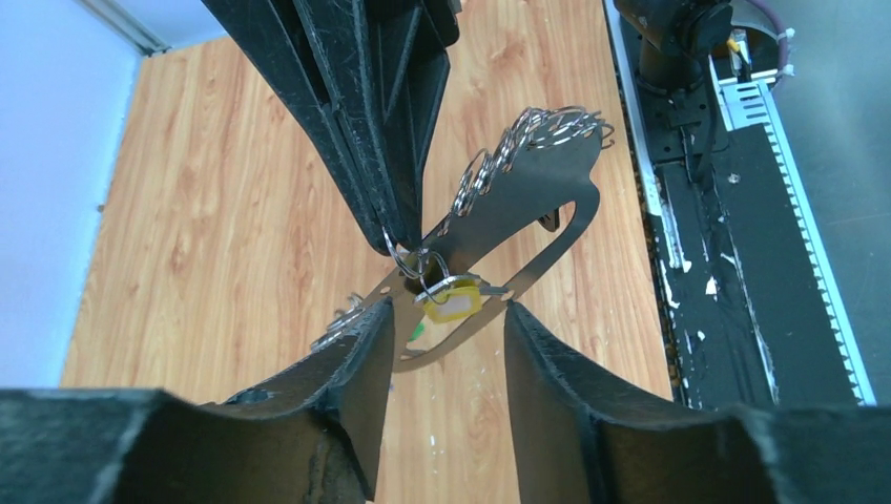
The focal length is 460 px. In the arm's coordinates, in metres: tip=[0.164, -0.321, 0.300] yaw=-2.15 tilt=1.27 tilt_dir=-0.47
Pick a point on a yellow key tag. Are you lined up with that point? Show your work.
Yellow key tag: at (459, 298)
Spot straight below the gripper: (459, 317)
Gap right in the picture ≈ 0.001 m
Gap up in the picture ≈ 0.006 m
Picture right, in the arm's axes = (cos(yaw), sin(yaw)) = (cos(-2.15), sin(-2.15)) = (-0.547, -0.837)
Picture up, in the arm's axes = (-sin(yaw), cos(yaw)) = (0.837, -0.547)
Move = gap right × picture right + gap up × picture up = 0.001 × (-0.547, -0.837) + 0.006 × (0.837, -0.547) = (0.004, -0.004) m
Target = tip + move = (0.164, -0.321) + (0.004, -0.004) = (0.168, -0.325) m
Length of the move = √(0.004² + (-0.004)²) = 0.006 m
Lined up (within 0.02 m)? 0.006 < 0.02, so yes
